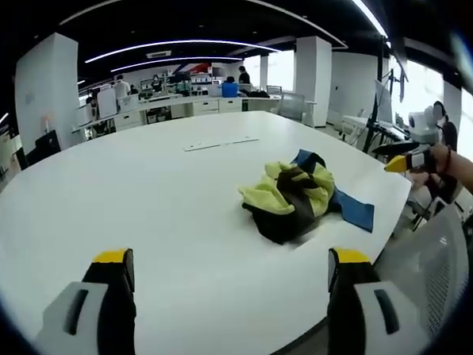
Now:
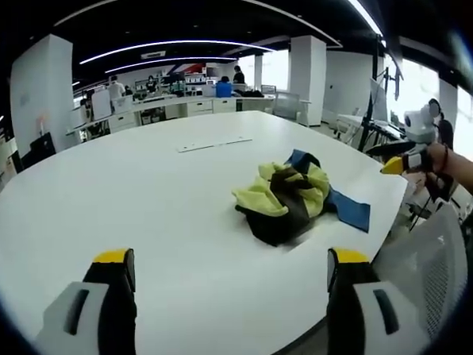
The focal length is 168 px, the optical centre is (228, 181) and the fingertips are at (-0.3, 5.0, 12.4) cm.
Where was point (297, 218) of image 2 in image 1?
[302, 216]
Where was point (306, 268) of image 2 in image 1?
[310, 267]
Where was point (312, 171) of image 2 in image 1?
[318, 170]
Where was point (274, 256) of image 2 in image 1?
[280, 255]
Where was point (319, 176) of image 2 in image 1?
[325, 176]
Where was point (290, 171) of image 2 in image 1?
[296, 171]
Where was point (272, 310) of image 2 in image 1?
[276, 308]
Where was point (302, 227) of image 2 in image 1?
[307, 226]
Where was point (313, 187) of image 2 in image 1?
[319, 186]
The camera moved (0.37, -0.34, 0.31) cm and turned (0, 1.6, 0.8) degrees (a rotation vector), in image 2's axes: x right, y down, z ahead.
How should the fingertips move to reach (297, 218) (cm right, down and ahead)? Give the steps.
In image 1: (302, 216)
Lens distortion: small
With the camera's turn undone = (302, 216) rotated by (0, -1.6, -0.8) degrees = (297, 215)
Parallax in y = 215 - 218 = -3 px, too small to triangulate
Depth by eye: about 24.2 cm
Right of the camera: about 10.7 cm
Down from the camera: about 5.7 cm
Offset = (right, down, depth) - fingertips = (10.7, 5.7, 24.2) - (-0.3, 5.0, 12.4) = (11.0, 0.7, 11.8) cm
Would closing now pinch that exact spot? no
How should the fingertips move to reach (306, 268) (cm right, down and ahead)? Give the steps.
In image 1: (310, 267)
Lens distortion: too large to triangulate
Depth by eye: about 20.3 cm
Right of the camera: about 11.4 cm
Down from the camera: about 12.8 cm
Offset = (right, down, depth) - fingertips = (11.4, 12.8, 20.3) - (-0.3, 5.0, 12.4) = (11.7, 7.8, 7.9) cm
Would closing now pinch that exact spot? no
